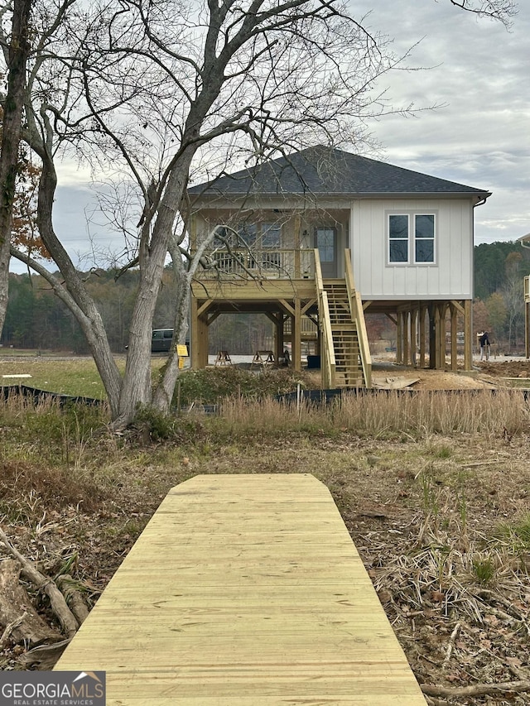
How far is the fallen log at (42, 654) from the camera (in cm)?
297.1
